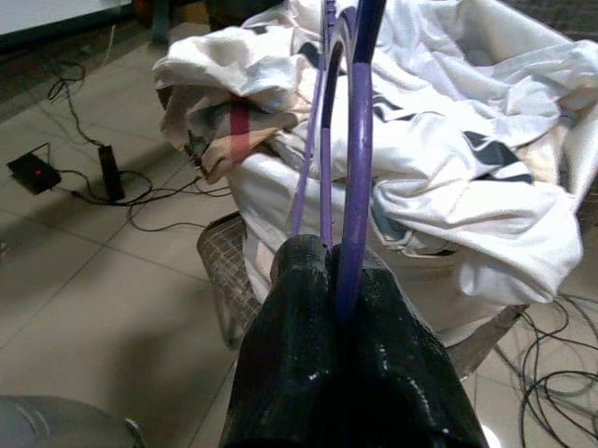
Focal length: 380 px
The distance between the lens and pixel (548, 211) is 25.5 cm.
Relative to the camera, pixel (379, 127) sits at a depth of 27.4 cm.
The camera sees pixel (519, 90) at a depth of 37.0 cm.
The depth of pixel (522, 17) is 38.2 cm.
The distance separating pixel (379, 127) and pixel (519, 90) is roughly 19.5 cm.
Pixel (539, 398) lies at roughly 85.2 cm from the camera.
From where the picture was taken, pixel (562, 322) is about 97.9 cm away.
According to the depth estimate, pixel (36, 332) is 96.4 cm from the camera.
